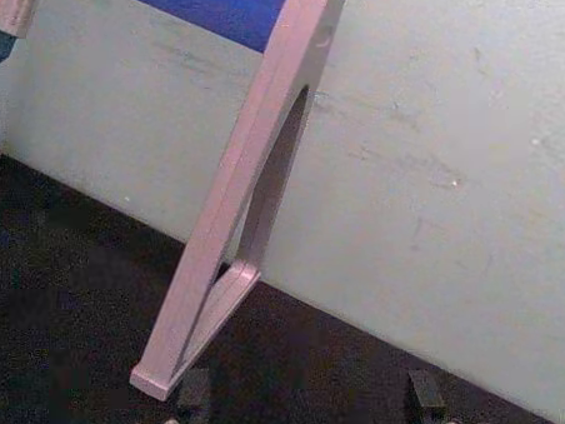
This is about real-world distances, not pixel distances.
[INFO] point x=43, y=409–point x=460, y=40 distance: 35.3cm
[INFO] point x=460, y=40 camera range: 34.8cm
[INFO] camera-to-point x=43, y=409 distance: 26.3cm
[INFO] point x=386, y=119 to point x=456, y=6 dist: 9.0cm
[INFO] est. distance point x=188, y=134 to point x=443, y=45: 21.8cm
[INFO] point x=188, y=134 distance from lens: 43.2cm
[INFO] lens-to-point x=456, y=6 distance: 34.2cm
[INFO] point x=386, y=119 depth value: 37.9cm
